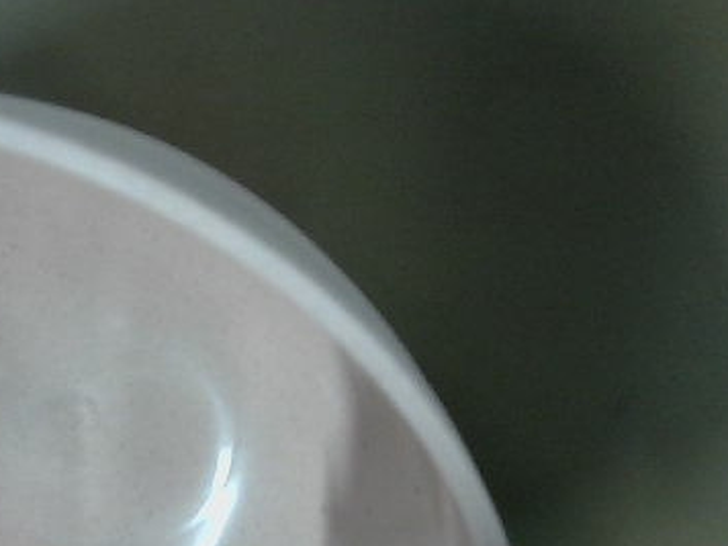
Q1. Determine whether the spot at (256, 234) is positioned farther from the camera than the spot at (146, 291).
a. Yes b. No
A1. b

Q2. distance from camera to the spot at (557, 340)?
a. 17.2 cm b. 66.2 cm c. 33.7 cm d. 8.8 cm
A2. a

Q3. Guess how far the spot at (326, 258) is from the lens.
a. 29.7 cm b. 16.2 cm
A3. b

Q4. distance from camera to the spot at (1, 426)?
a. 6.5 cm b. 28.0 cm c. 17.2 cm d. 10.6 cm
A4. c

